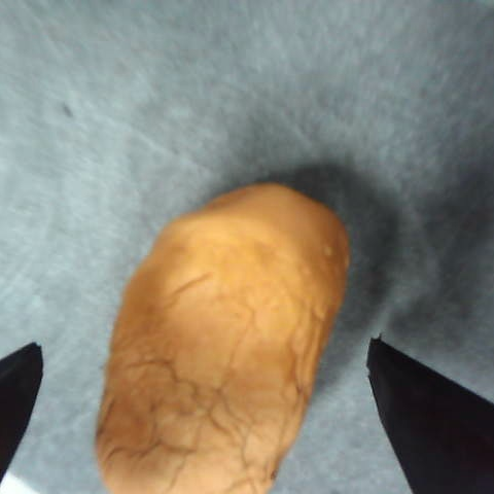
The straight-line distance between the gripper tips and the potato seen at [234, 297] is 3.5 centimetres.
